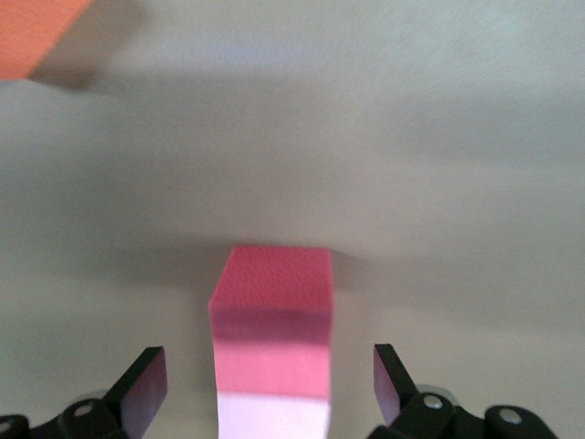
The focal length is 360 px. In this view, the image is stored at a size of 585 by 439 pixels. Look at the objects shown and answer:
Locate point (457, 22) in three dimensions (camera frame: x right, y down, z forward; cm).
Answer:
(7.8, -9.5, 16.8)

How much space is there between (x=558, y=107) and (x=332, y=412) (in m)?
0.256

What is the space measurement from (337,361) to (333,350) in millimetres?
10

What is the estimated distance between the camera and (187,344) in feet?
0.837

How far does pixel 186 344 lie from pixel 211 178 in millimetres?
128

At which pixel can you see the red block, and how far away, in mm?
(271, 294), 166 mm

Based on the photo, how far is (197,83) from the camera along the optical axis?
0.603 ft

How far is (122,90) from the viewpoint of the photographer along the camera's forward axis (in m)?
0.186

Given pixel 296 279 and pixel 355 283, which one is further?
pixel 355 283

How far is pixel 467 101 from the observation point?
0.183 m

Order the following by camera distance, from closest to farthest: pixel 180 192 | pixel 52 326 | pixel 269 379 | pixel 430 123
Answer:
pixel 269 379 → pixel 430 123 → pixel 180 192 → pixel 52 326

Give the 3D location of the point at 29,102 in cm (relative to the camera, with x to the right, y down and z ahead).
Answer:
(-14.3, -6.3, 18.8)

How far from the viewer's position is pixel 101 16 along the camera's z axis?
170 mm

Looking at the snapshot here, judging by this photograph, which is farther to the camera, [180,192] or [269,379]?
[180,192]

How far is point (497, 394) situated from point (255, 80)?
28.2 centimetres

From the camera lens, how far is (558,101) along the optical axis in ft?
0.594

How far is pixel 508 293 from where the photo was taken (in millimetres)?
230

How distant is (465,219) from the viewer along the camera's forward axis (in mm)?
210
